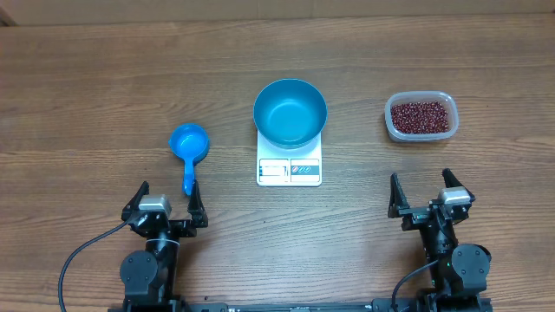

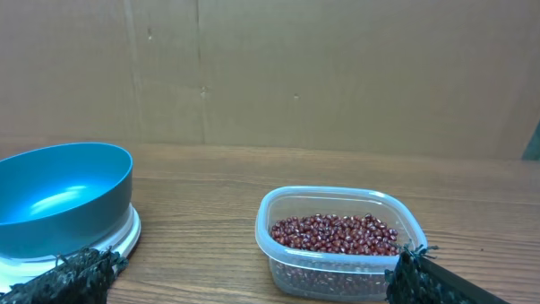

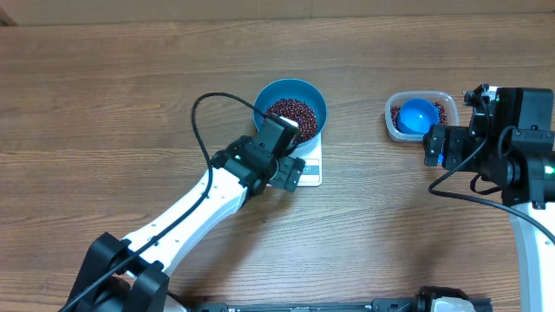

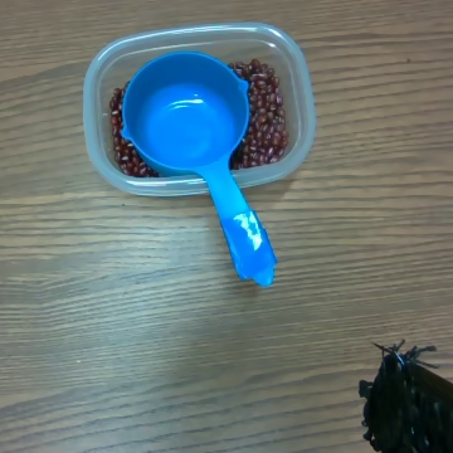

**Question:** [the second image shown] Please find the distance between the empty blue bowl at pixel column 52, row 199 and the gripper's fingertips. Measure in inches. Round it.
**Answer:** 15 inches

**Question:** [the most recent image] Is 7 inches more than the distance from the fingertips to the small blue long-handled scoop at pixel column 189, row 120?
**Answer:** Nope

